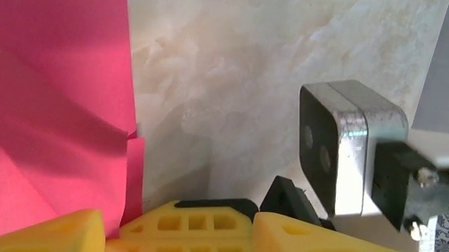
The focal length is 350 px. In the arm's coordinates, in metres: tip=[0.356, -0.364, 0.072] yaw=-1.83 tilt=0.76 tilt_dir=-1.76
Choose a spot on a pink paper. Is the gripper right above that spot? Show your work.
Pink paper: at (16, 118)
Spot straight below the gripper: (79, 151)
Error right in the image ≈ -0.018 m
Error up in the image ≈ 0.019 m
Image right, in the arm's axes = (cos(yaw), sin(yaw)) = (cos(-1.83), sin(-1.83)) = (-0.256, -0.967)
Image up, in the arm's axes = (-sin(yaw), cos(yaw)) = (0.967, -0.256)
Move = error right · image right + error up · image up = -0.018 · (-0.256, -0.967) + 0.019 · (0.967, -0.256) = (0.023, 0.013) m
Goal = tip + move = (0.356, -0.364) + (0.023, 0.013) = (0.379, -0.351) m
Length of the move = √(0.023² + 0.013²) = 0.026 m
Lined up (within 0.02 m)? 0.026 ≥ 0.02, so no
